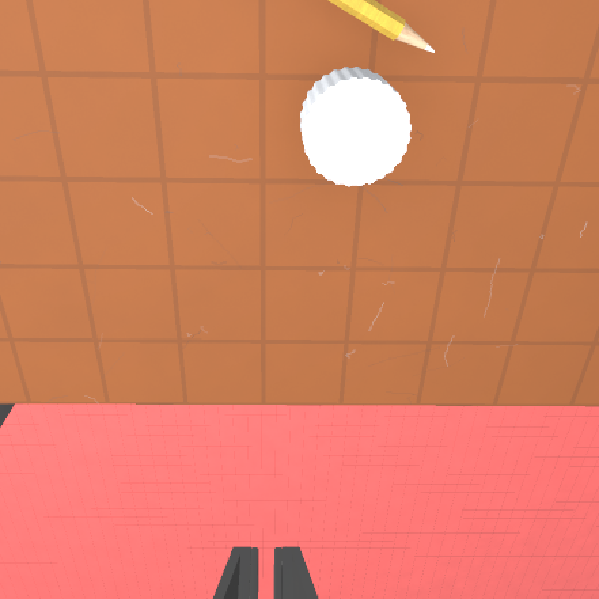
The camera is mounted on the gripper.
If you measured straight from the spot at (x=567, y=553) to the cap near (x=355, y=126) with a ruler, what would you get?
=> Approx. 1704 mm
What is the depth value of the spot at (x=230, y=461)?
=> Approx. 1313 mm
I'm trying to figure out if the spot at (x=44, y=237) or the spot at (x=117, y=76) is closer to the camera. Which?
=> The spot at (x=117, y=76)
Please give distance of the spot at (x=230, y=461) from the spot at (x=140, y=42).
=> Approx. 1207 mm
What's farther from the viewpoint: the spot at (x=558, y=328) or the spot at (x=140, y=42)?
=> The spot at (x=558, y=328)
